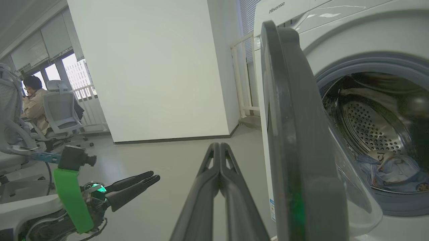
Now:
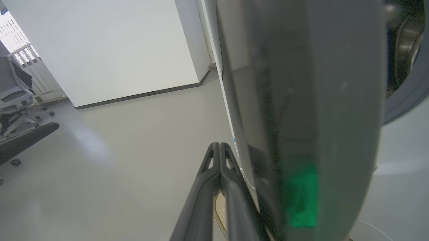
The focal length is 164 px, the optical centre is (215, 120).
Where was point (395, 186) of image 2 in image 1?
out of view
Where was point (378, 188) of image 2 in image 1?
out of view
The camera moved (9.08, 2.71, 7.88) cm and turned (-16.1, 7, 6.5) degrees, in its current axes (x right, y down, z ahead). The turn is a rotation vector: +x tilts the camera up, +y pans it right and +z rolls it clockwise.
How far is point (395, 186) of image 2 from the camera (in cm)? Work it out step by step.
Same point in image 1: out of view, so can't triangulate
Depth by eye ≈ 24.3 cm
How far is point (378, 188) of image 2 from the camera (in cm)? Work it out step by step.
Same point in image 1: out of view, so can't triangulate
Depth by eye ≈ 26.6 cm
